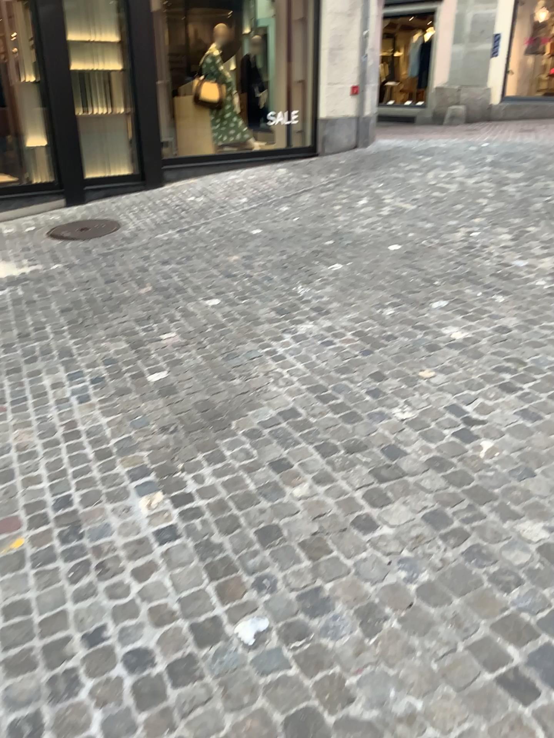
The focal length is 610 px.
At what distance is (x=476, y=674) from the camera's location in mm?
1540

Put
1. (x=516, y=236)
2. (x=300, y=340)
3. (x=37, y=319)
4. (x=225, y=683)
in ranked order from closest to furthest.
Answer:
(x=225, y=683), (x=300, y=340), (x=37, y=319), (x=516, y=236)

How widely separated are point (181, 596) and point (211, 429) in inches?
37.5

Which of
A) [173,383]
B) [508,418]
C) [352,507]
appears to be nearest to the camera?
[352,507]

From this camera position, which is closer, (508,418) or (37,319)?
(508,418)

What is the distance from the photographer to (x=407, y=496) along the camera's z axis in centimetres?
218

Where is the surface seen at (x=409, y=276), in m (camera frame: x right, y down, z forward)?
(0.92, -0.58, 4.22)

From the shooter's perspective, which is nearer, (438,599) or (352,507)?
(438,599)

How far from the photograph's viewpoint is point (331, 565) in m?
1.92

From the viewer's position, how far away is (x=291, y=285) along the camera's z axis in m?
4.31

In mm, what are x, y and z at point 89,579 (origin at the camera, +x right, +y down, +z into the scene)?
(-594, 697, 1955)

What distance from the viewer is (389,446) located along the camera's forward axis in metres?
2.45

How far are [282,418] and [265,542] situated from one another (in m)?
0.78

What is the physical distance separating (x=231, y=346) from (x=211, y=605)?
1.87 meters

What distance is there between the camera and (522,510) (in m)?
2.05

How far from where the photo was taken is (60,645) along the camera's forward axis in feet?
5.72

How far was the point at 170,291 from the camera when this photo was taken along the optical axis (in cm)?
448

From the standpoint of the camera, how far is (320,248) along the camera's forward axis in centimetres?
498

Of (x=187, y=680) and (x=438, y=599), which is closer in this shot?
(x=187, y=680)

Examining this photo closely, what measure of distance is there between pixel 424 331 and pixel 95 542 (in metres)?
2.08

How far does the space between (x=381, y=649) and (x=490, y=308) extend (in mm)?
2435

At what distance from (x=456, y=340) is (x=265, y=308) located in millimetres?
1270

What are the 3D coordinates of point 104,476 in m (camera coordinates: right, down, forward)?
(-0.69, 0.46, 2.48)
